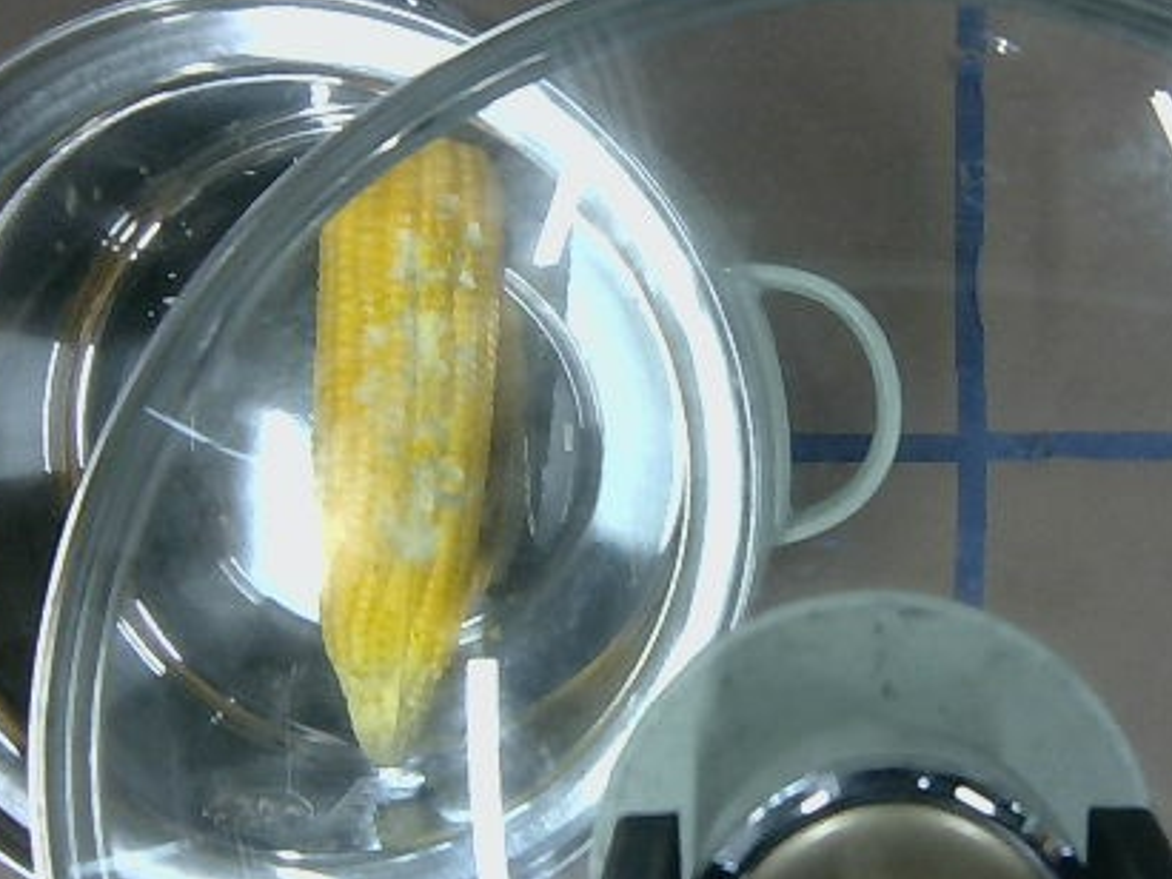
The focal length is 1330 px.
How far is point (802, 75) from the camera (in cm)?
44.6
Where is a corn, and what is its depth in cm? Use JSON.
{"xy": [414, 249], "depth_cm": 35.8}
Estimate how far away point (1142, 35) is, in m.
0.186
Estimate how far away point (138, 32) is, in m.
0.319
